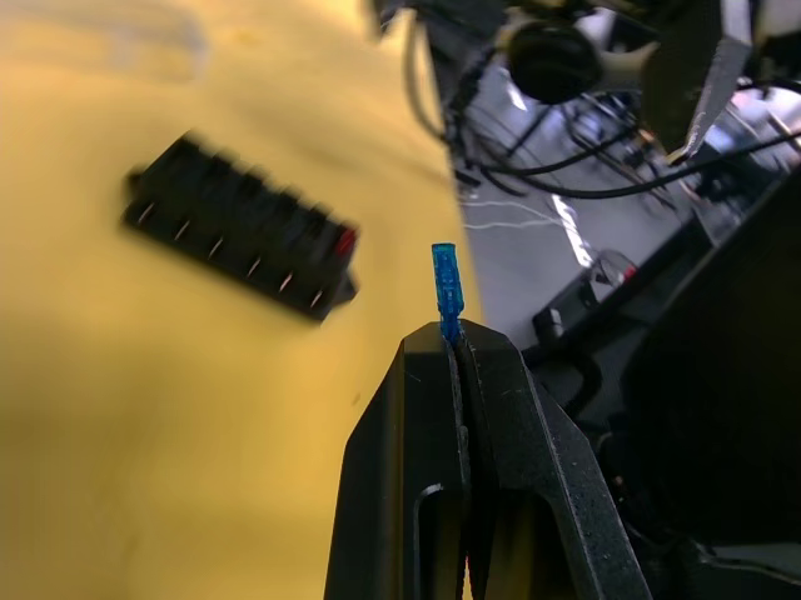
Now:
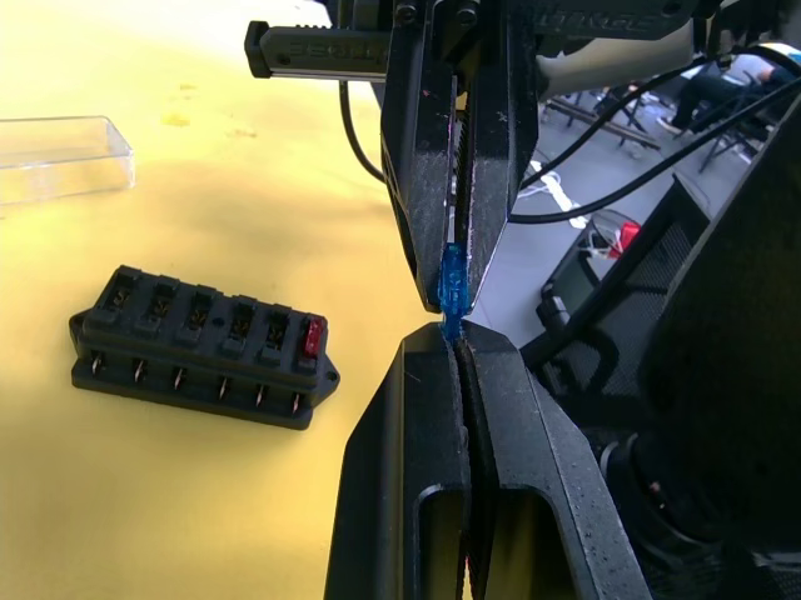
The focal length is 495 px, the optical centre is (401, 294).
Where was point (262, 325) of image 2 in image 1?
[302, 219]
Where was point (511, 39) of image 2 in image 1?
moved
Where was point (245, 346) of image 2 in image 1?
[283, 234]
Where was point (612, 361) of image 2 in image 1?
[593, 386]
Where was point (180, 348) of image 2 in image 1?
[226, 218]
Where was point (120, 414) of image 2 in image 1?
[155, 267]
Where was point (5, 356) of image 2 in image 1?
[63, 189]
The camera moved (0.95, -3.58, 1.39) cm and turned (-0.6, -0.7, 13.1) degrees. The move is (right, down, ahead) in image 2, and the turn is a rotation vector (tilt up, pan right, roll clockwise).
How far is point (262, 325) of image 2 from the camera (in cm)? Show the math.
In image 1: (302, 219)
Lens distortion: small
Corrected for the turn = (302, 219) rotated by (0.6, 0.7, -13.1) degrees = (293, 238)
Shift in y = 238 - 325 = -87 px
Pixels from centre = 238 - 294 = -56 px
Depth = (focal length · move down - pixels from centre · move ahead) / shift = (495 · (-3.58) - (-56) · 1.39) / (-87) = (-1772.1 - (-77.84)) / (-87) = -1694.26 / (-87) = 19.5 cm
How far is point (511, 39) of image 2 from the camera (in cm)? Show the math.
In image 1: it moved, so can't triangulate
Depth ≈ 11.0 cm
